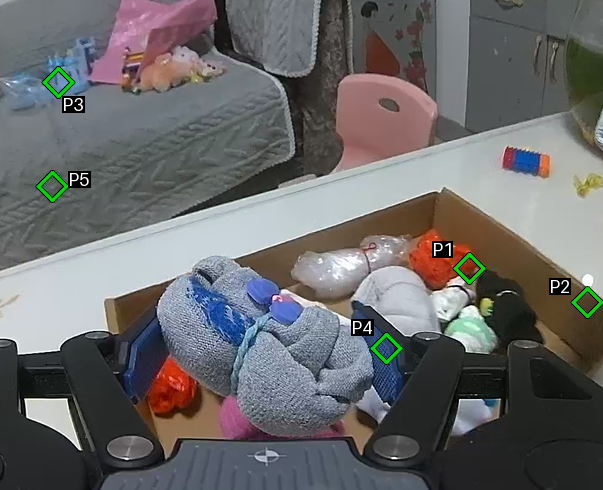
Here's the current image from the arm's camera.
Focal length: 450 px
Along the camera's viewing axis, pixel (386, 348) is 11.7 cm out.
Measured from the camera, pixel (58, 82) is 115.4 cm away.
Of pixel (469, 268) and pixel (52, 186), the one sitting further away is pixel (52, 186).
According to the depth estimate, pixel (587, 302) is 29.0 cm from the camera.
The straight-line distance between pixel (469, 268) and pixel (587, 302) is 10.9 cm.
